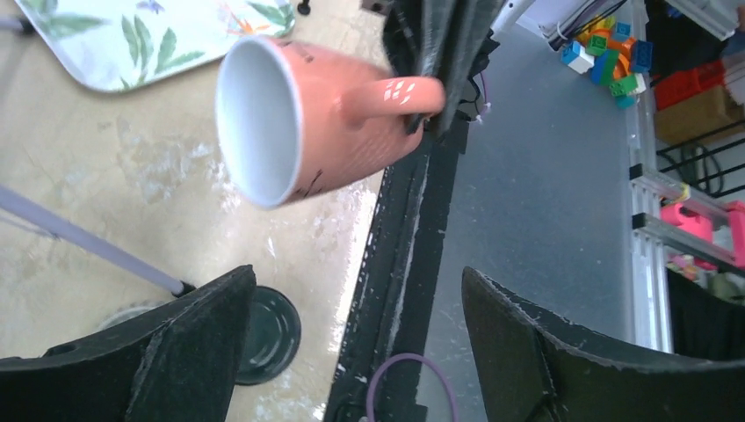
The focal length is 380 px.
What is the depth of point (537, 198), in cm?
65.2
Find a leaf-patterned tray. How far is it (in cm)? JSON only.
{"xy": [125, 43], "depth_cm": 46.9}
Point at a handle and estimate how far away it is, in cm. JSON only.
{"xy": [412, 94], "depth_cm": 15.0}
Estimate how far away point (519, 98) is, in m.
0.715
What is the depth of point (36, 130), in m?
0.409
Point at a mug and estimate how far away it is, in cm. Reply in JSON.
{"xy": [311, 105], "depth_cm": 15.4}
